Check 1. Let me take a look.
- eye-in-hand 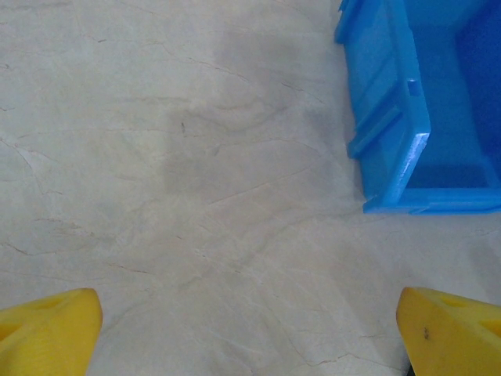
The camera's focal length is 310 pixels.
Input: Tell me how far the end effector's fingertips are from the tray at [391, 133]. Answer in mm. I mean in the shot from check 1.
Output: 185 mm
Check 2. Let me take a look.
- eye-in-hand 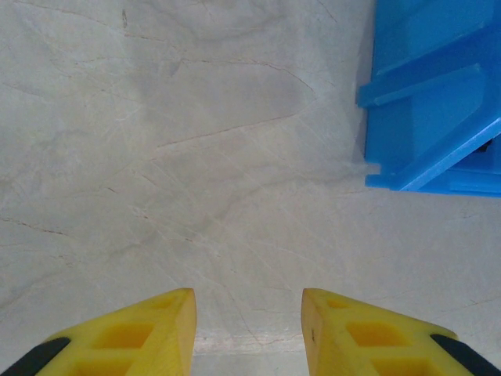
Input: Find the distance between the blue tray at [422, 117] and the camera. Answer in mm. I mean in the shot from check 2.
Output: 165 mm
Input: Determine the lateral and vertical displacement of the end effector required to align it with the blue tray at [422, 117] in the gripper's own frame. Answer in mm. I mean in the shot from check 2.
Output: Right 95 mm, up 35 mm
